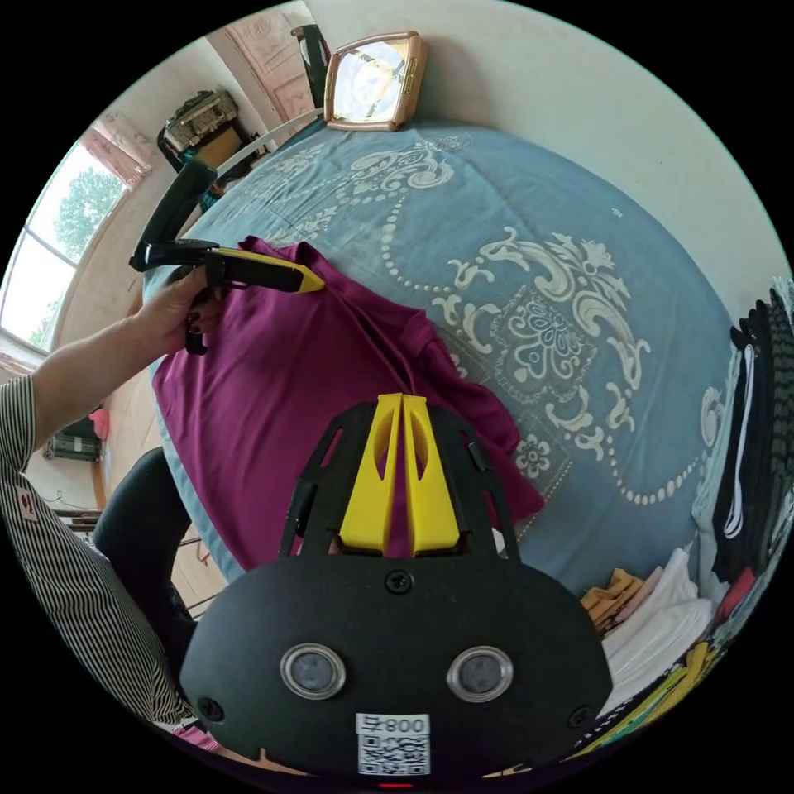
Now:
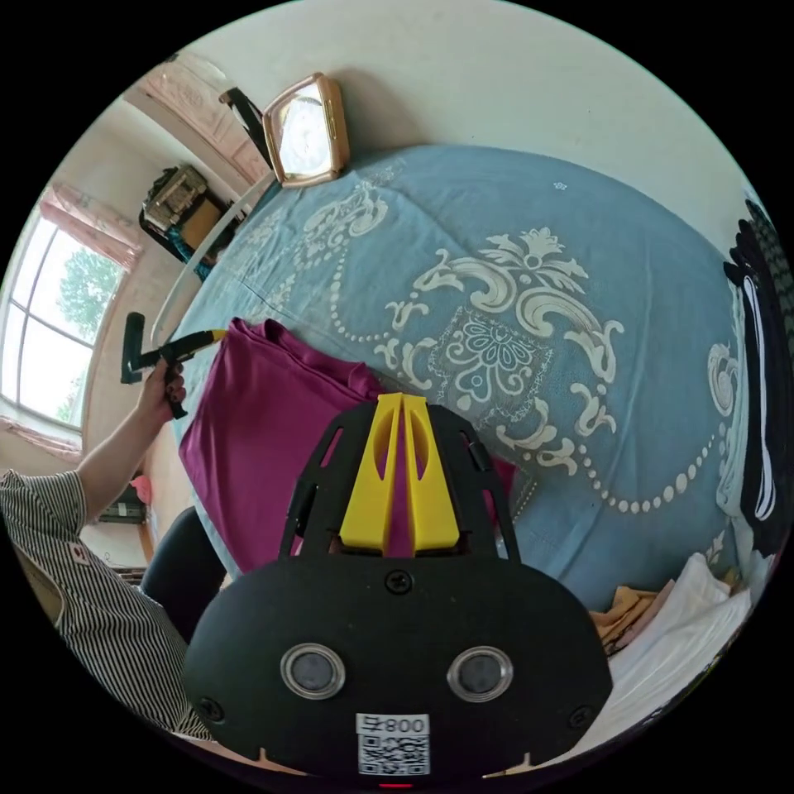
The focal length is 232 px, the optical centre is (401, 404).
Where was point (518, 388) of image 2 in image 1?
[568, 373]
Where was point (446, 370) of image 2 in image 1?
[507, 340]
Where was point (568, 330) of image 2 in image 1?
[611, 336]
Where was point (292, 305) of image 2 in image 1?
[330, 236]
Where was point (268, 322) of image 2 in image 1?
[302, 244]
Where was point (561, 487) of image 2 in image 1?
[589, 469]
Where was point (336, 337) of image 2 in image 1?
[386, 278]
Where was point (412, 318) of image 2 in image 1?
[476, 280]
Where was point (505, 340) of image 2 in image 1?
[561, 328]
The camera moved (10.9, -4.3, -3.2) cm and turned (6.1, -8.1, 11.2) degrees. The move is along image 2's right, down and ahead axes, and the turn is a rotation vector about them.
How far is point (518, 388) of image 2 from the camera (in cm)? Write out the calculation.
In image 1: (568, 373)
Lens distortion: too large to triangulate
Depth by eye ~ 27.8 cm
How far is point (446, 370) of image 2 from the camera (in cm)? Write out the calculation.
In image 1: (507, 340)
Lens distortion: too large to triangulate
Depth by eye ~ 31.9 cm
